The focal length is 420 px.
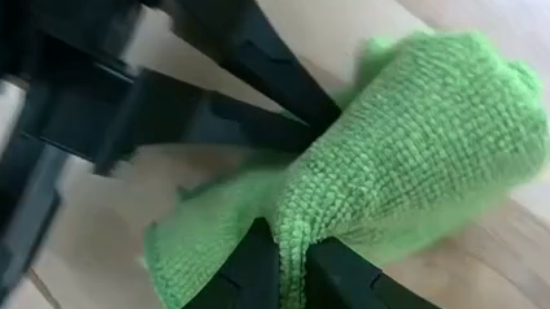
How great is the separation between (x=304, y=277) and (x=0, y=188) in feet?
0.251

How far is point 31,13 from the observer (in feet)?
0.289

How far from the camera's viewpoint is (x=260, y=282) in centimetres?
7.1

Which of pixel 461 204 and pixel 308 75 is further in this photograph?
pixel 308 75

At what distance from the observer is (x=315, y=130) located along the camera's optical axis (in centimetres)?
13.4

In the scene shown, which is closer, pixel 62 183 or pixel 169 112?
pixel 169 112

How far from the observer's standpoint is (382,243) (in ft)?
0.339

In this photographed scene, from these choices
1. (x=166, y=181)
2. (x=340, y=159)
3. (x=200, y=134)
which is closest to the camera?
(x=340, y=159)

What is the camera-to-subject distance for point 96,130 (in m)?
0.102

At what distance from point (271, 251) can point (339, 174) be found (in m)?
0.021

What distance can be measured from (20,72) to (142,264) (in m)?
0.089

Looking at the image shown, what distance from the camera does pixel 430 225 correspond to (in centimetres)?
10.3

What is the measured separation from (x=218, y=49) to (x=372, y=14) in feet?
0.251

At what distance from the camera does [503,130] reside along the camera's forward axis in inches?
3.70

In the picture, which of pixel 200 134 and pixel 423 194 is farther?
pixel 200 134

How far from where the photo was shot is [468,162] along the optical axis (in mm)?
95

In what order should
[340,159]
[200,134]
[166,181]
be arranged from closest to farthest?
1. [340,159]
2. [200,134]
3. [166,181]

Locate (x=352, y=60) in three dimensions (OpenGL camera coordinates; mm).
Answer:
(29, 36, -164)

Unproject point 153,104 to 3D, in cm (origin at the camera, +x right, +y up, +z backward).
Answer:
(-3.0, 1.2, -10.5)

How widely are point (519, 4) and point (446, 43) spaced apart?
8.5 centimetres

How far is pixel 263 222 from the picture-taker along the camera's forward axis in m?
0.101

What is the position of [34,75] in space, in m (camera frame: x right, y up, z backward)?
(-0.057, 0.019, -0.097)

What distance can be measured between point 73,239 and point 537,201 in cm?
17.3
